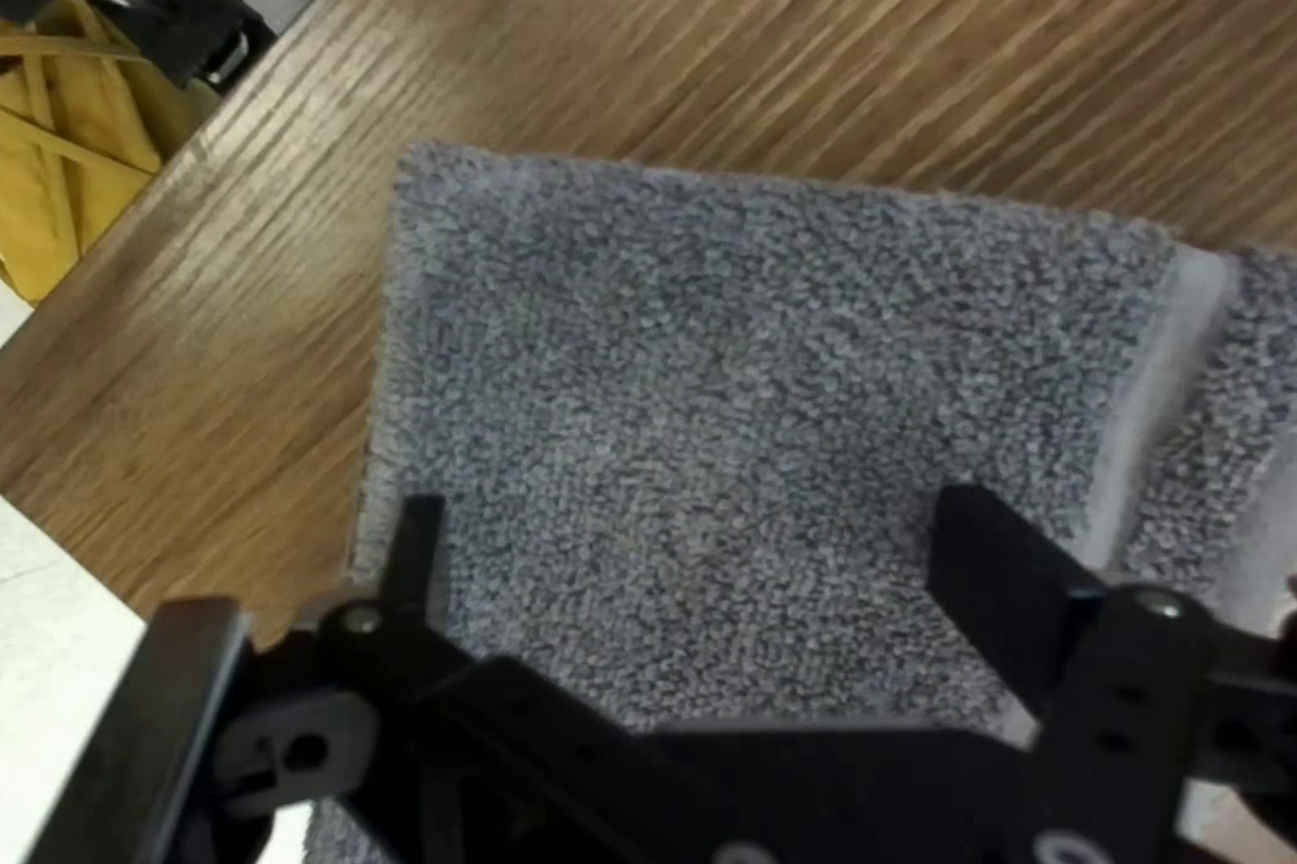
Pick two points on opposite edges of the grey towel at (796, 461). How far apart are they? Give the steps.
Physical size ≈ 13.9 cm
Edge pixels: (373, 420), (1130, 495)
Size in pixels = √((1130 - 373)² + (495 - 420)²) = 761 px
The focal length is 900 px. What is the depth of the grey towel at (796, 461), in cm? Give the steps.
Distance from the camera = focal length × physical size / size in pixels = 900 × 13.9 / 761 = 16.4 cm
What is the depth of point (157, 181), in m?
0.181
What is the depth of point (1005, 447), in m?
0.160
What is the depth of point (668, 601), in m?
0.176
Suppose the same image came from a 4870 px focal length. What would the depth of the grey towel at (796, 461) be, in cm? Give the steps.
Distance from the camera = focal length × physical size / size in pixels = 4870 × 13.9 / 761 = 89.0 cm
